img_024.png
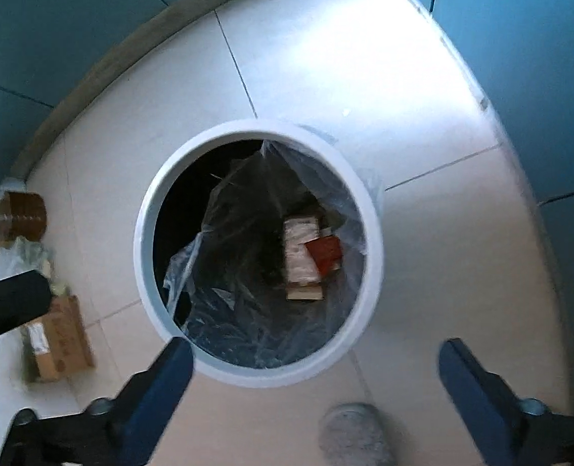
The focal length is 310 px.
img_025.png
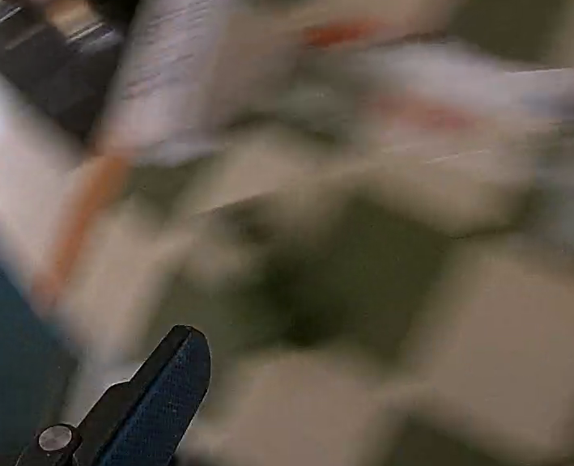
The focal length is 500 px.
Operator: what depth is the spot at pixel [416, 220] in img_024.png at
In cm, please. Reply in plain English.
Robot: It's about 43.7 centimeters away.
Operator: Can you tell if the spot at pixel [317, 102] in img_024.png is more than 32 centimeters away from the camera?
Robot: yes
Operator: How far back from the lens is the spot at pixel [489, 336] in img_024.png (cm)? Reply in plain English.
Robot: Looks like 39.3 centimeters.
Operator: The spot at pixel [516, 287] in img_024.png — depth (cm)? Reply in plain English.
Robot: It's about 38.4 centimeters away.
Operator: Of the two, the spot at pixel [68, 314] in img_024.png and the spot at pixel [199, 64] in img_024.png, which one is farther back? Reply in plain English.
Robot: Looks like the spot at pixel [68, 314] in img_024.png.
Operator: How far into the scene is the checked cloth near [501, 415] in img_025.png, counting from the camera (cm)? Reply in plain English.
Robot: Roughly 18.0 centimeters.
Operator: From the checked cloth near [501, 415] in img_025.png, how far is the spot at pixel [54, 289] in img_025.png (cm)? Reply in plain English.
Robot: Close to 29.1 centimeters.
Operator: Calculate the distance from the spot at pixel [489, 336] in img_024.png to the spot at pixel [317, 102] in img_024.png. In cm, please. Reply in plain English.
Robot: Roughly 47.1 centimeters in a straight line.
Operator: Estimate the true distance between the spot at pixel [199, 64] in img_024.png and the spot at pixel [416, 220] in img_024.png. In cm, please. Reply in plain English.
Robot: 52.1 centimeters
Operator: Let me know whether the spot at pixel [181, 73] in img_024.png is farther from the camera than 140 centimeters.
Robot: no
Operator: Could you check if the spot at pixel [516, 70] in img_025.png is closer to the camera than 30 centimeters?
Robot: yes
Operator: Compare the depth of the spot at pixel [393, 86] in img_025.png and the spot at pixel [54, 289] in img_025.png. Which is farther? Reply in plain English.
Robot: The spot at pixel [54, 289] in img_025.png is further.
